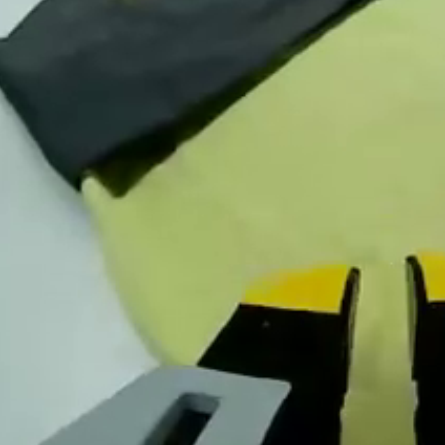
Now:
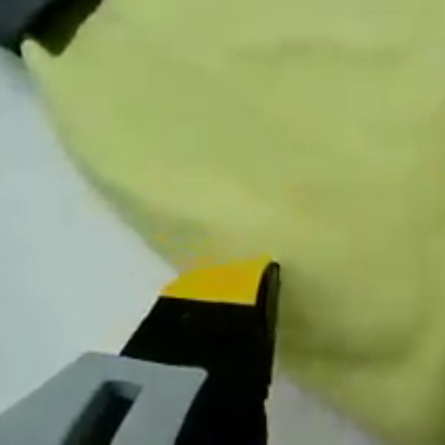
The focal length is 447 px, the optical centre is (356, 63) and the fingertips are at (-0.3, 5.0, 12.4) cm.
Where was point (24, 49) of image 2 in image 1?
[84, 186]
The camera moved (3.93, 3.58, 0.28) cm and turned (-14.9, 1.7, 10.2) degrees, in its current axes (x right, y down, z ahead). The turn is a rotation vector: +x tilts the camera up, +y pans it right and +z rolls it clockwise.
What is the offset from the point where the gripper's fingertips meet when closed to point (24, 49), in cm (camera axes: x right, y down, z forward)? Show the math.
Match in image 1: (84, 186)
Lens distortion: too large to triangulate
Depth: about 16.3 cm
Right of the camera: about -15.2 cm
Down from the camera: about -0.7 cm
From the fingertips = (right, down, depth) - fingertips = (-15.2, -0.7, 16.3) - (-0.3, 5.0, 12.4) = (-14.9, -5.7, 3.9) cm
Would the fingertips close on that exact spot? no
